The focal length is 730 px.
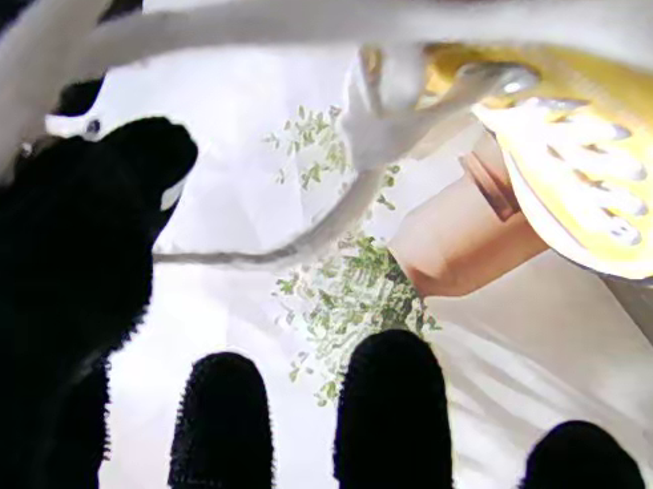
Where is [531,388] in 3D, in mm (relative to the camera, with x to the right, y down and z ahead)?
(127, 93, 482)

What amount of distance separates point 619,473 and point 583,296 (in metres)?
0.388

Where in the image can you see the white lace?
[16,106]

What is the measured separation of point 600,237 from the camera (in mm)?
191

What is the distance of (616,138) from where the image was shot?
0.139m

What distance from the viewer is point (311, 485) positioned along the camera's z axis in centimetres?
52.7

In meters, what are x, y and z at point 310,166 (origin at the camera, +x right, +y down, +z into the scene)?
(-0.016, -0.061, 0.603)

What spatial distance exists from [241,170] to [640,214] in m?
0.481

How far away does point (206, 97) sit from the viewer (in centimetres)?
65.9

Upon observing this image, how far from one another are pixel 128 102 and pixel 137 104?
0.039ft

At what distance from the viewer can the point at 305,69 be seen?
0.635 metres

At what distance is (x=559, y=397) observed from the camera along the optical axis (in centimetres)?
47.5

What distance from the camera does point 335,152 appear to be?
60.1 cm

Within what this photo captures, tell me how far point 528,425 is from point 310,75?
33.1 centimetres

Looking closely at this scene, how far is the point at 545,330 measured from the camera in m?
0.494

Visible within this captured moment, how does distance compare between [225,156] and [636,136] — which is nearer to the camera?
[636,136]
